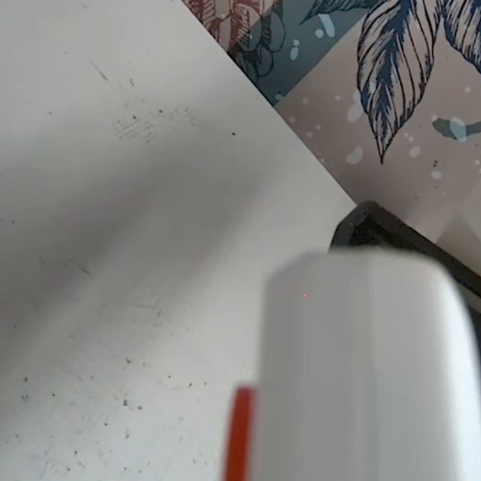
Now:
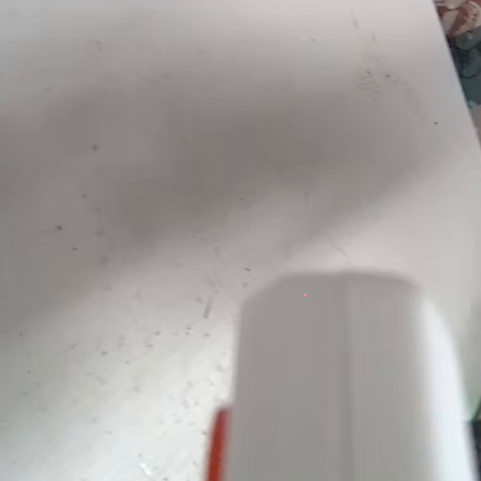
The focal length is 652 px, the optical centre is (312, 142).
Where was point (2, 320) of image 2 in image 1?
out of view
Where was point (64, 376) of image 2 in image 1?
out of view
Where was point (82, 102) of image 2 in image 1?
out of view
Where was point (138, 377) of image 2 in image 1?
out of view
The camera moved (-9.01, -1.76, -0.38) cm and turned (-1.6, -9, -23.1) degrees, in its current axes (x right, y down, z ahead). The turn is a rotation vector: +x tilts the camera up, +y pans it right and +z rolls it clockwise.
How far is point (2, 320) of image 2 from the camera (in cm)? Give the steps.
Match in image 1: out of view, so can't triangulate
Depth by eye ~ 24.5 cm
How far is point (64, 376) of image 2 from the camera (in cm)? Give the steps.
Match in image 1: out of view, so can't triangulate
Depth by eye ~ 25.9 cm
